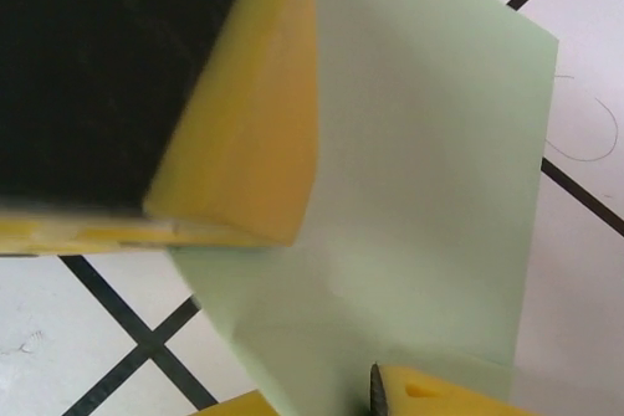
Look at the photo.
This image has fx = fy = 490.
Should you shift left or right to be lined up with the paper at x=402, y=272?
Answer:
right
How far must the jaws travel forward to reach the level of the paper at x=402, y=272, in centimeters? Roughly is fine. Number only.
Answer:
3
